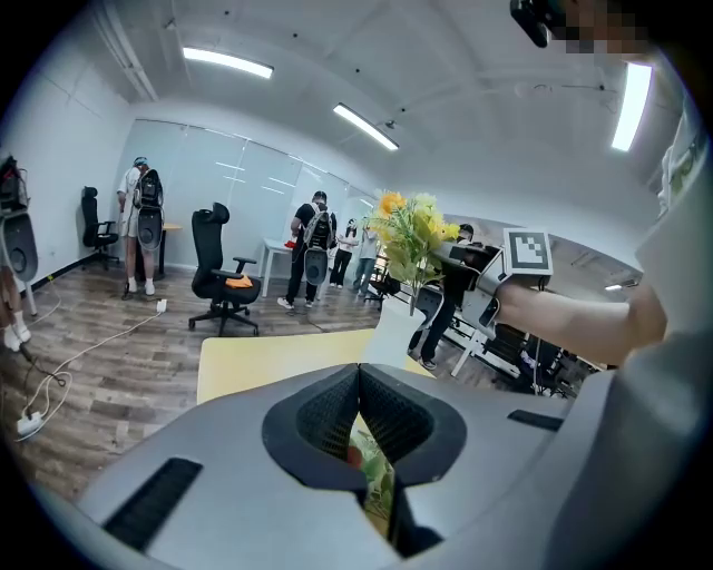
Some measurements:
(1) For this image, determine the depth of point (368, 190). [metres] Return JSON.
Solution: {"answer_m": 4.2}
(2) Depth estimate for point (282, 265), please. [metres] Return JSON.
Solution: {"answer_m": 3.4}
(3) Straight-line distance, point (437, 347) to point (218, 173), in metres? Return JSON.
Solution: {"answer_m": 4.7}
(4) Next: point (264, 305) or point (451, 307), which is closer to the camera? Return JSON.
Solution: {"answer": "point (451, 307)"}
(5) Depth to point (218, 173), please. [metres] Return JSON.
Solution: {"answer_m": 2.1}
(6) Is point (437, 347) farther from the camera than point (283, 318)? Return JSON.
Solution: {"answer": true}
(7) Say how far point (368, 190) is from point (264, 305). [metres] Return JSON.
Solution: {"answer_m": 3.7}
